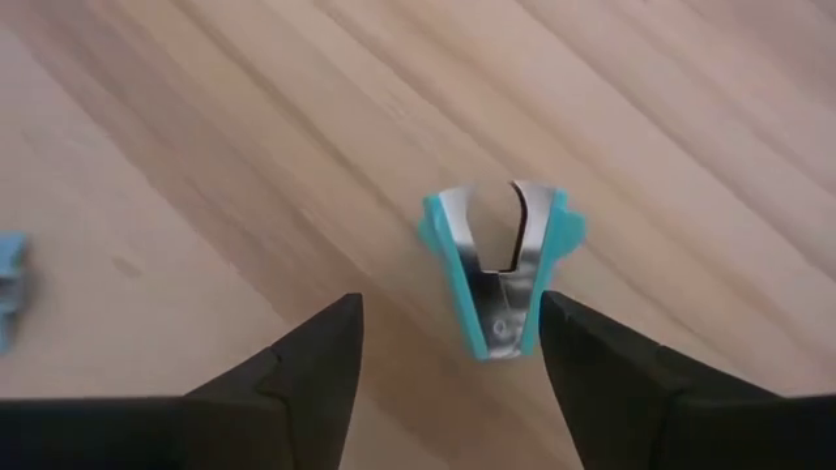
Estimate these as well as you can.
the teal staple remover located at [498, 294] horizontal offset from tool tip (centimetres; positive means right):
+1.6
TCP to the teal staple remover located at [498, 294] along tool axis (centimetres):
2.2
